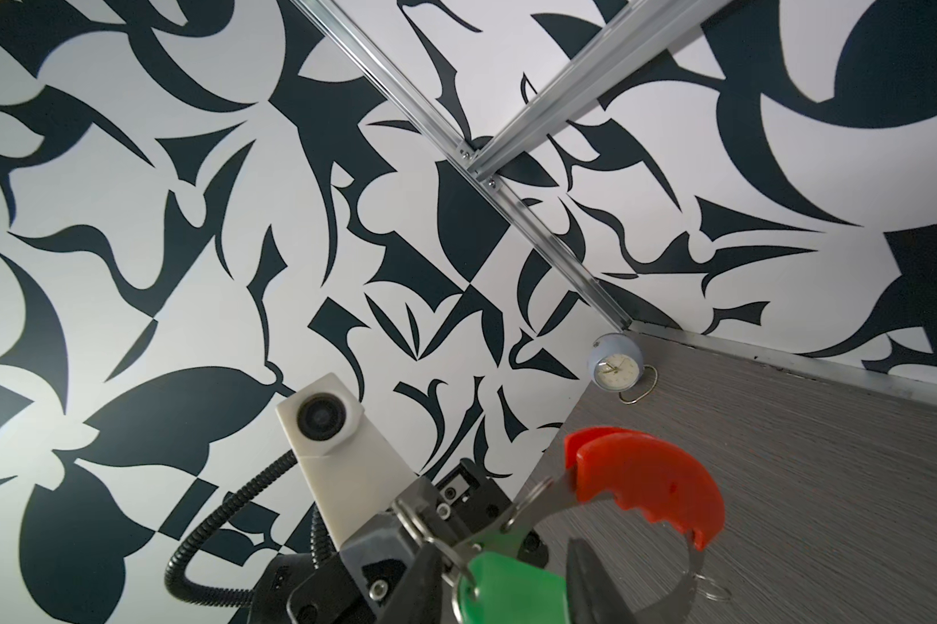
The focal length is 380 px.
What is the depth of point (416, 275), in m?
0.673
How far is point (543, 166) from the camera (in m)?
0.541
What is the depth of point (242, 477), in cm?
62.5
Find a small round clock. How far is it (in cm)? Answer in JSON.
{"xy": [613, 360], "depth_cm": 61.1}
